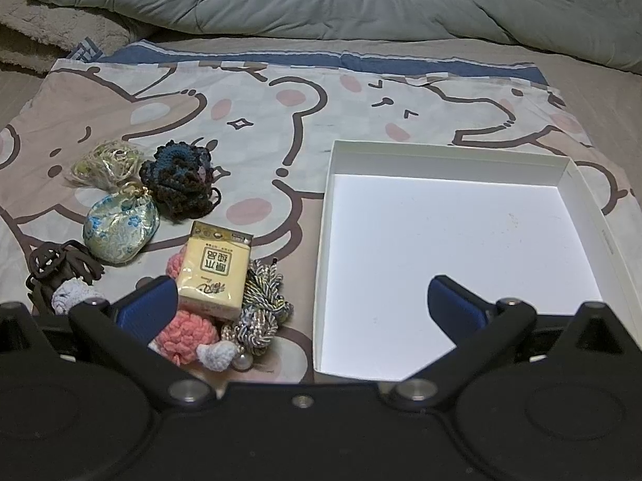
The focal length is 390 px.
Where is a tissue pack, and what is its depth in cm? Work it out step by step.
Pixel: (214, 272)
Opposite edges: (180, 263), (246, 280)
Span in pixels = √((246 − 180)² + (280 − 263)²) = 68 px
True span ≈ 5.4 cm
Distance = focal length × true span / span in pixels = 390 × 5.4 / 68 = 31.0 cm
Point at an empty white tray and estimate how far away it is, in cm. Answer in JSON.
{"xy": [454, 238], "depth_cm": 39.4}
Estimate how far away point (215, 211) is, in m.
0.424
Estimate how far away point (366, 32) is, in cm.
76.9
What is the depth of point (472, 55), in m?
0.727
